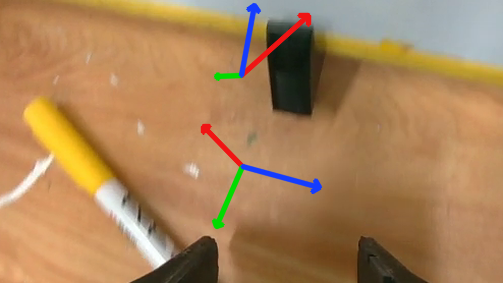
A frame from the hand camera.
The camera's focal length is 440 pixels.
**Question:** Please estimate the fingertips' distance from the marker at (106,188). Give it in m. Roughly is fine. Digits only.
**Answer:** 0.07

